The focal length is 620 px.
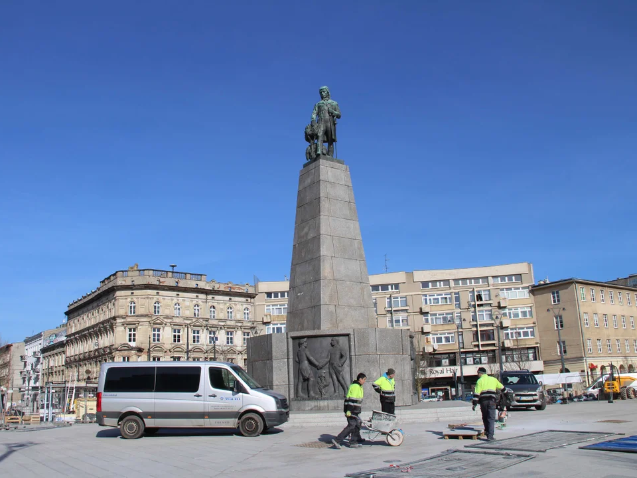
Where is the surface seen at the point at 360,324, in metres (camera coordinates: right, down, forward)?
(1.21, 2.46, 18.04)

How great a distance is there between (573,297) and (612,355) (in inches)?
295

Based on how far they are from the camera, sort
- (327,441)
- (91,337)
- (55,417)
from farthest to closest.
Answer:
(91,337), (55,417), (327,441)

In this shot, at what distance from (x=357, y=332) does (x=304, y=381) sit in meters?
1.90

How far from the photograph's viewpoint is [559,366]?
60.6m

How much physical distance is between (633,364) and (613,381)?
105ft

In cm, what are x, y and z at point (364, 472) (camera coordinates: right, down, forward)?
(65, 327, 878)

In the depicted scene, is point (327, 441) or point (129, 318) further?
point (129, 318)

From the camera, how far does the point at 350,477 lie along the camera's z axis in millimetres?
8407

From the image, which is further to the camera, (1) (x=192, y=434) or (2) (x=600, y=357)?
(2) (x=600, y=357)

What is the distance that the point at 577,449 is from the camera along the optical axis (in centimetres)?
1025

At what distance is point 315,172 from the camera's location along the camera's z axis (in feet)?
63.7

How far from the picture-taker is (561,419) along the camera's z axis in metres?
17.5

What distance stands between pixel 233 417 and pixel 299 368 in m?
2.90

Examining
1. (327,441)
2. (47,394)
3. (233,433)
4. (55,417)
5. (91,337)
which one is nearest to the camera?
(327,441)

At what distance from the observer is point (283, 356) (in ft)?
55.5

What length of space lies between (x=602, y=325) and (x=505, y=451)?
5814cm

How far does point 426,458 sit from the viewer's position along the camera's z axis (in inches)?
390

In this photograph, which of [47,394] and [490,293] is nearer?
[47,394]

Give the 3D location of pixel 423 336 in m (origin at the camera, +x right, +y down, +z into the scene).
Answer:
(10.84, 10.10, 65.07)

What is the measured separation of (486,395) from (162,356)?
5769 centimetres

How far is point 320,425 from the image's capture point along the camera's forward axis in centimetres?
1541

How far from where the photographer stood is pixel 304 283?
1857 centimetres
